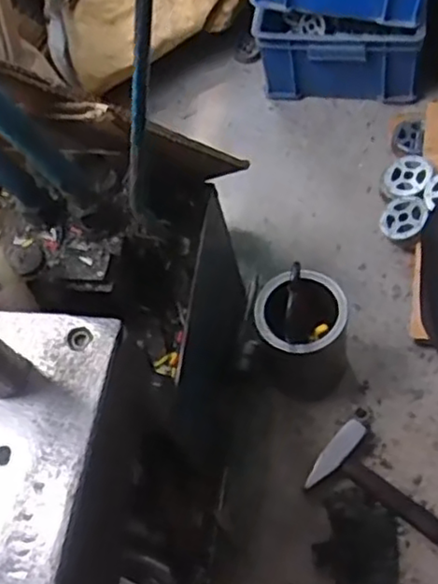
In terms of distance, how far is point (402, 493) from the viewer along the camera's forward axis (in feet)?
2.844

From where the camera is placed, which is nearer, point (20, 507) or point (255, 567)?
point (20, 507)

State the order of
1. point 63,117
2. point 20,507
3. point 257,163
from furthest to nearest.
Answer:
point 257,163
point 63,117
point 20,507

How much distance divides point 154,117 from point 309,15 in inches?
13.22

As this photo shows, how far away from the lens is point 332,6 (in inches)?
44.03

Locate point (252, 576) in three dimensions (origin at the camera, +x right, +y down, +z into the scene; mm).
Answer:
(46, 370, 843)

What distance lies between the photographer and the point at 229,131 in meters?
1.266

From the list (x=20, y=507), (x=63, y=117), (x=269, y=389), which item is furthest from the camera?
(x=269, y=389)

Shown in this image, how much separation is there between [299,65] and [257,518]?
0.790 meters

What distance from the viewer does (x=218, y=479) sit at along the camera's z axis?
91.0 centimetres

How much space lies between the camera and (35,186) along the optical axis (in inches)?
27.48

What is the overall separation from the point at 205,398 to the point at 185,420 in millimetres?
45

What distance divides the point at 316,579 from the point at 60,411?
478mm

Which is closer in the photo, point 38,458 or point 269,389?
point 38,458

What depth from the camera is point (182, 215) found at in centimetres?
84.2

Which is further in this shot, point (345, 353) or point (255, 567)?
point (345, 353)

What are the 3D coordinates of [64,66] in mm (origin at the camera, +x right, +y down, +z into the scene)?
(-276, -416, 1299)

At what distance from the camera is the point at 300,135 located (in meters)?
1.231

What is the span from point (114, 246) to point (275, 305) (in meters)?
0.224

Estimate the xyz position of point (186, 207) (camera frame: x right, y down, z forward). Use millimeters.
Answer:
(-36, -103, 840)

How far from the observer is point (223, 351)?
0.958m

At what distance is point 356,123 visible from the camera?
122.6 cm

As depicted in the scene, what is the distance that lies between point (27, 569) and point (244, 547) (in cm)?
44.7
